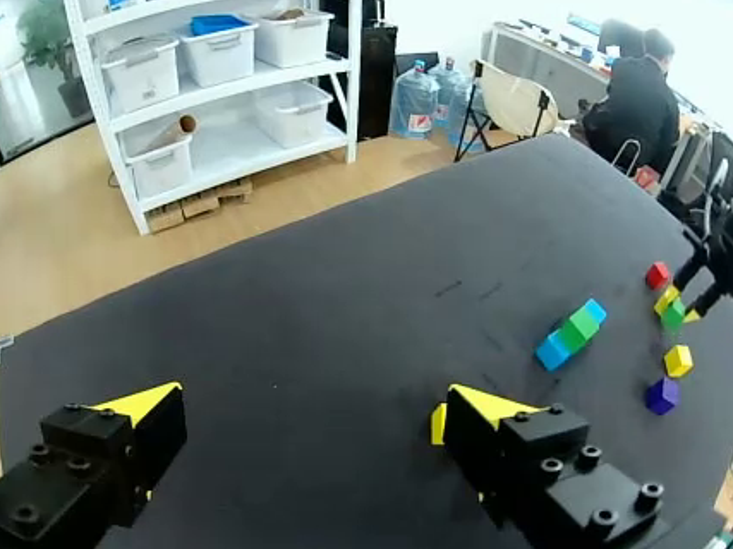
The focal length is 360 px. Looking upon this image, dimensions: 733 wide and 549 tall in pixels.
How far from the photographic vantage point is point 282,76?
4.163 feet

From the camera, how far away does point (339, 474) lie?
26.3 cm

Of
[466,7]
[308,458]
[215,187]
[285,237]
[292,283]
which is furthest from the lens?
[466,7]

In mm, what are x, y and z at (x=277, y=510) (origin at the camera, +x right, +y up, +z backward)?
(-63, -188, -236)

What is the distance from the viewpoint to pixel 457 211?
1.650 feet

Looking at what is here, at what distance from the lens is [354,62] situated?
1.44 metres

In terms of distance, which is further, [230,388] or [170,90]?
[170,90]

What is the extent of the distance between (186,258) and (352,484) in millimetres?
1288

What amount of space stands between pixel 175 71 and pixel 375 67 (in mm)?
1002

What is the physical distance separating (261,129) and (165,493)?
1726 mm

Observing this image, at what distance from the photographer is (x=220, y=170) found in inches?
55.81

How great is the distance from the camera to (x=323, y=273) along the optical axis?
0.40 metres

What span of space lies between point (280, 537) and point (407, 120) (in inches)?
81.08

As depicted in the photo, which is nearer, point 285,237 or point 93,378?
point 93,378

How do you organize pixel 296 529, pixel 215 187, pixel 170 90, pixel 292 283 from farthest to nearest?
pixel 215 187 → pixel 170 90 → pixel 292 283 → pixel 296 529

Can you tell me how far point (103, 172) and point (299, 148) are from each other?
1.20 metres

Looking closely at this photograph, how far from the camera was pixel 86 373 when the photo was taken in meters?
0.28

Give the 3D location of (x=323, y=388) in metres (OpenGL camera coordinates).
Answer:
(-0.037, -0.103, -0.313)

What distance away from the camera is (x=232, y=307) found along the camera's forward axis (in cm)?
35.8

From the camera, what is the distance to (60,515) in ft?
0.11

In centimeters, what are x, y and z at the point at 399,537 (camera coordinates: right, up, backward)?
(3.4, -20.9, -23.2)

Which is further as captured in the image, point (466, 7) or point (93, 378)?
point (466, 7)

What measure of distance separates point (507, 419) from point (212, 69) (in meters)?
1.42
